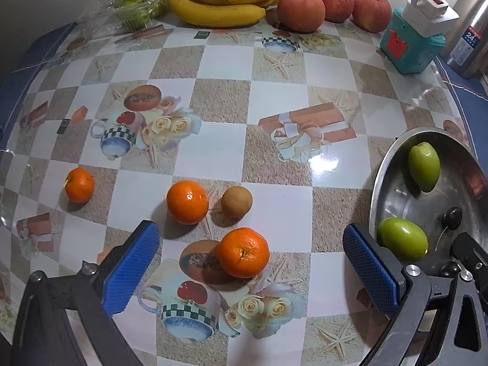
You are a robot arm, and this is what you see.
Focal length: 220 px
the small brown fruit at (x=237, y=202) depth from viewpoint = 176 mm
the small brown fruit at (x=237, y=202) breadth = 28 mm
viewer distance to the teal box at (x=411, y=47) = 225 mm
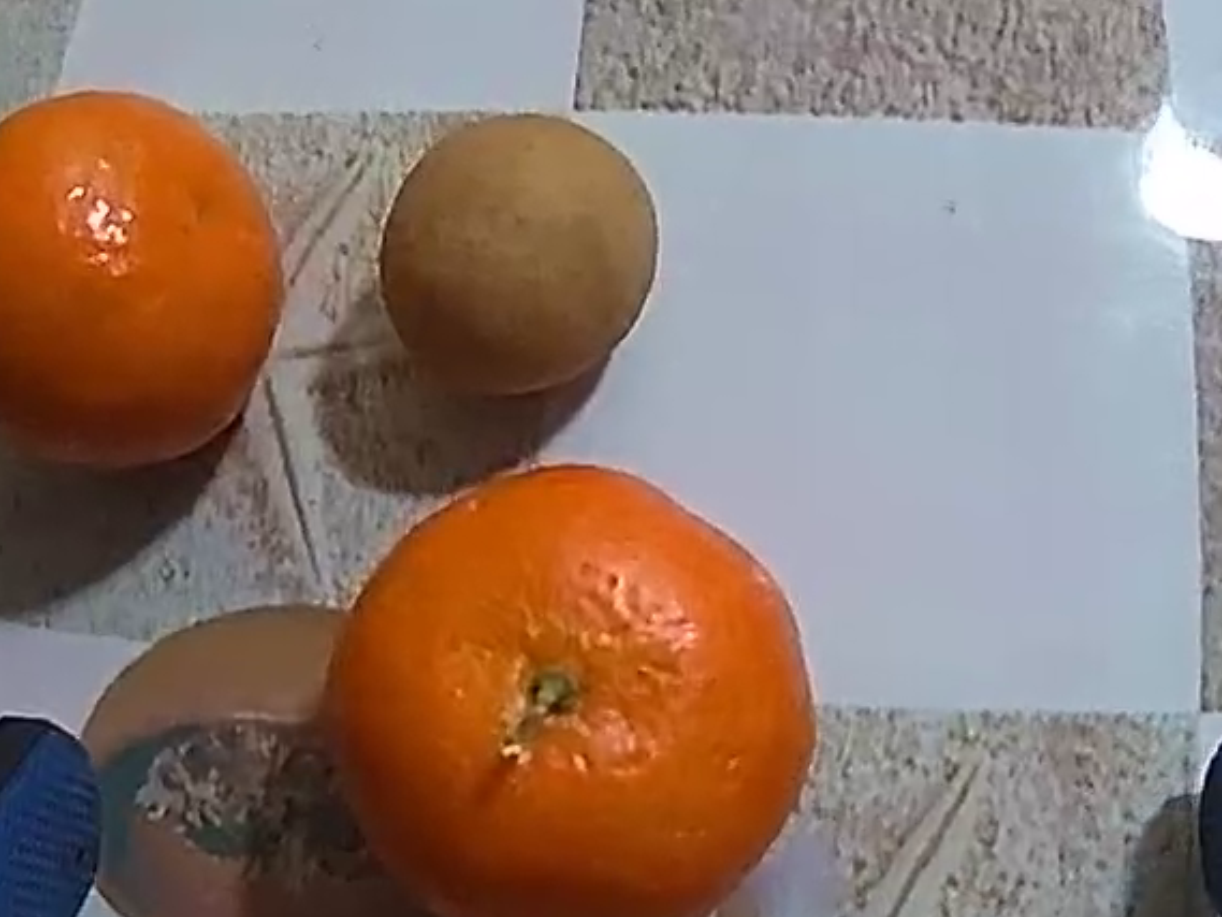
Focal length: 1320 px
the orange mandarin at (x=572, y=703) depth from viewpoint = 93 mm
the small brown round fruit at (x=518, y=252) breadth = 26 mm
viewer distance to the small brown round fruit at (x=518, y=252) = 116 mm
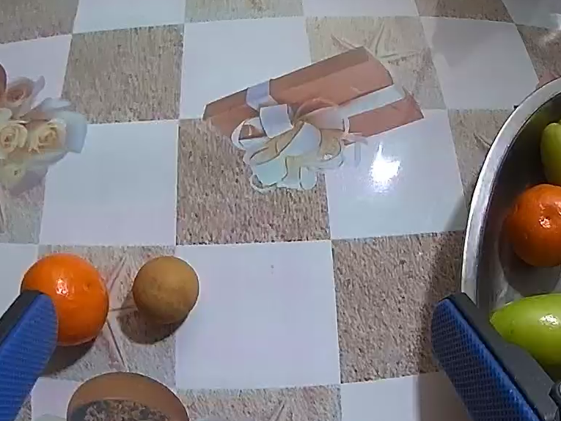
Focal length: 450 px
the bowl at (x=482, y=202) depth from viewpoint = 158 mm
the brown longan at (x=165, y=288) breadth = 25 mm
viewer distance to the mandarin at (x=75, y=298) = 155 mm
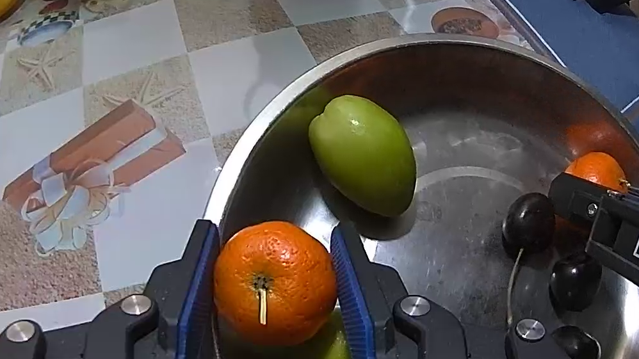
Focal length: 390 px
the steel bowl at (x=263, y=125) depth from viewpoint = 157 mm
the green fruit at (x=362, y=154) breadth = 37 mm
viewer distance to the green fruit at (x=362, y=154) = 148 mm
